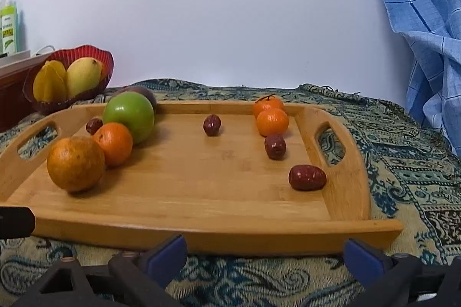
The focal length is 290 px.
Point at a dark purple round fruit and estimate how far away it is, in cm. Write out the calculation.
Location: (275, 144)
Opposite edges: (275, 134), (275, 159)
Span in pixels = 159 - 134 = 25 px
Actual span ≈ 2.5 cm
Distance from the camera = focal length × actual span / span in pixels = 290 × 2.5 / 25 = 29.0 cm
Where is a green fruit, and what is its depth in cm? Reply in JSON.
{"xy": [130, 109], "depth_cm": 26.1}
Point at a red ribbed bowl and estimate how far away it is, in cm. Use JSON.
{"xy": [91, 93], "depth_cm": 47.0}
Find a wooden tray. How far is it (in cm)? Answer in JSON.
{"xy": [217, 190], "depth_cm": 23.0}
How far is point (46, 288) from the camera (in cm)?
6.1
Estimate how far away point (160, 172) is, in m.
0.25
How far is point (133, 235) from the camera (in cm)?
16.6
